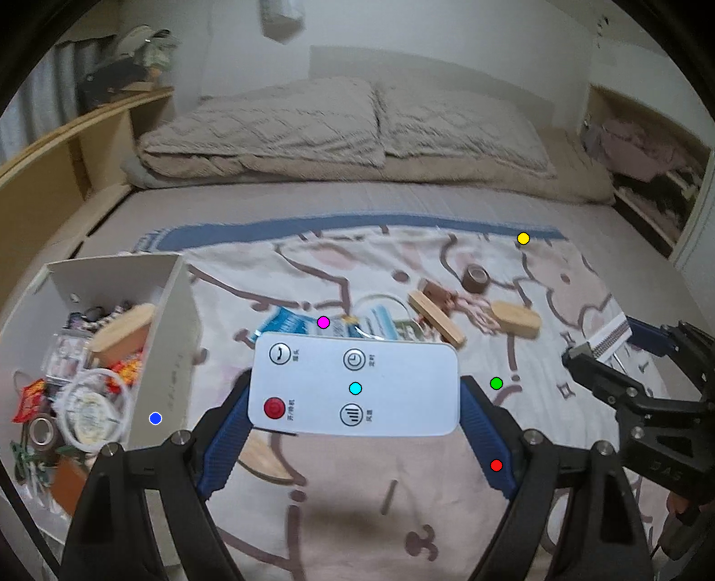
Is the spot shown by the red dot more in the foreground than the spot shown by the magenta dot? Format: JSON {"answer": true}
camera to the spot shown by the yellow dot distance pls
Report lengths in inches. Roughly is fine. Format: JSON {"answer_in": 19}
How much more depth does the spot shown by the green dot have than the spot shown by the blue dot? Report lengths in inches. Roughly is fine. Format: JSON {"answer_in": 5}
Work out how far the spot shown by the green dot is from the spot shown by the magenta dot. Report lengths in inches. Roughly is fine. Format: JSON {"answer_in": 9}
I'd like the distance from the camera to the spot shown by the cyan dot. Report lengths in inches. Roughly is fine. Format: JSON {"answer_in": 4}
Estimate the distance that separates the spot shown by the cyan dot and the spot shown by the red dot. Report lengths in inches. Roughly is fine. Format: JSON {"answer_in": 2}
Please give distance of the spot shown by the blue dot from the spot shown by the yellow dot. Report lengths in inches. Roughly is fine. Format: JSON {"answer_in": 24}
